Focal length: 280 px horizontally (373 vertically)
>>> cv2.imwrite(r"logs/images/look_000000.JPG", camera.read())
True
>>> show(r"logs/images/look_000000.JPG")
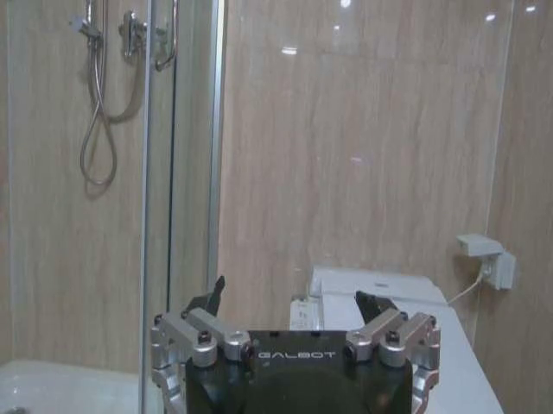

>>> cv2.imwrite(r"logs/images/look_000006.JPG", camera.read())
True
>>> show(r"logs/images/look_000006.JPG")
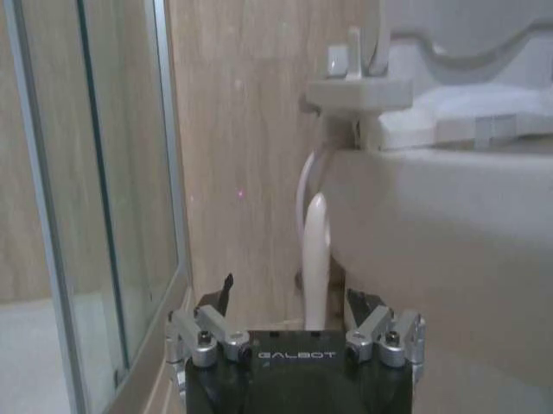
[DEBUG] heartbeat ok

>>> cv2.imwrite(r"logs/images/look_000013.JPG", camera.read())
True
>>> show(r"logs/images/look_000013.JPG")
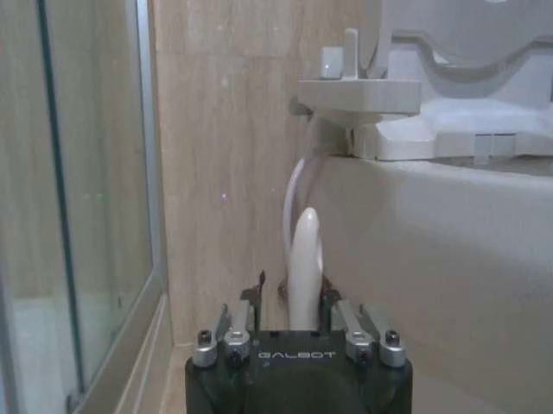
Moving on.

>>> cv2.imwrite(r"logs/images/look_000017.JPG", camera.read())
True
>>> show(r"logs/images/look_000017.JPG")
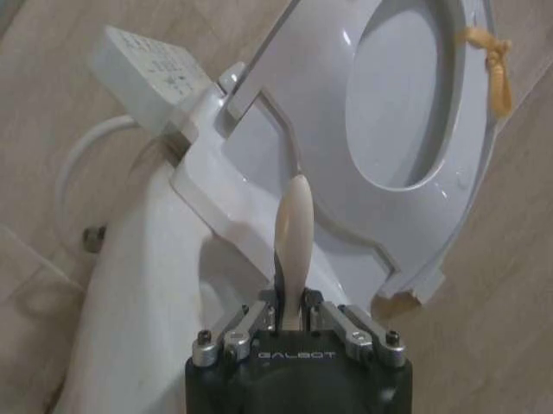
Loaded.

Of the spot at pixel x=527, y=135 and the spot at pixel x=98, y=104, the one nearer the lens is the spot at pixel x=98, y=104.
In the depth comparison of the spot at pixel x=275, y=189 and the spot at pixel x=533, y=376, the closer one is the spot at pixel x=275, y=189.
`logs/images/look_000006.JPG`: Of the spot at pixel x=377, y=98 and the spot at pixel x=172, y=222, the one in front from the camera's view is the spot at pixel x=377, y=98.
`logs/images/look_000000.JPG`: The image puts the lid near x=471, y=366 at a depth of 0.636 meters.
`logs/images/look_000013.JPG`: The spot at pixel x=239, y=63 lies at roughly 0.677 meters from the camera.
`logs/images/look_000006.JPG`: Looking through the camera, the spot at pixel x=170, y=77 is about 0.691 meters away.
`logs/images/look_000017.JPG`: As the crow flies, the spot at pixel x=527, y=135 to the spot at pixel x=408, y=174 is 0.599 meters.
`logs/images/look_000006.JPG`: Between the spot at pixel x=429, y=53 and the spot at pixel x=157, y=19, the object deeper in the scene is the spot at pixel x=157, y=19.
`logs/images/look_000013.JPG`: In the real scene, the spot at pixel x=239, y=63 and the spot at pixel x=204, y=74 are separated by 0.087 meters, point to point.
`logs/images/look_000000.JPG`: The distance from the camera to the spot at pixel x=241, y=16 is 1.094 meters.
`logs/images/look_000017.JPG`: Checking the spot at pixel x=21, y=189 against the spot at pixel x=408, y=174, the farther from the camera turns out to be the spot at pixel x=21, y=189.
